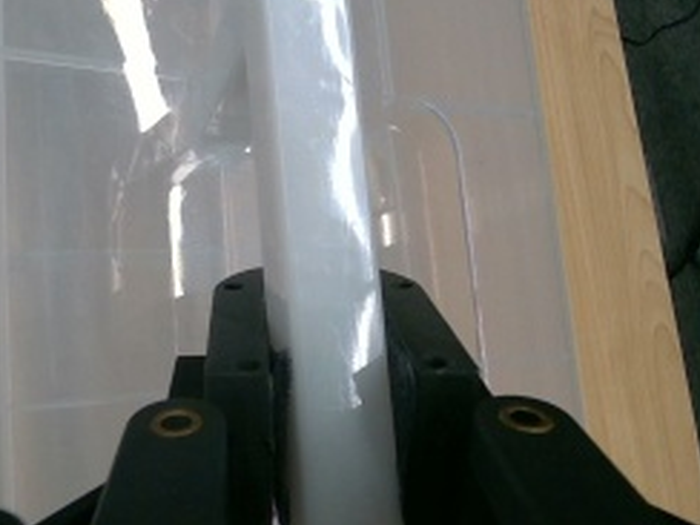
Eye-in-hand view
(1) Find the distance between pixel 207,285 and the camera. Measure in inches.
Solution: 12.2 inches.
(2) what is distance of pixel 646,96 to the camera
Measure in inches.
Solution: 54.2 inches.
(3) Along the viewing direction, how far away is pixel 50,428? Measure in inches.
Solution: 10.6 inches.
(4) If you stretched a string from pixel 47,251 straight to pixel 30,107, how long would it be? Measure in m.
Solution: 0.073 meters.
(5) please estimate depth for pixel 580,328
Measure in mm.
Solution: 397 millimeters.
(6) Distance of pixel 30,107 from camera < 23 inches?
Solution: Yep.
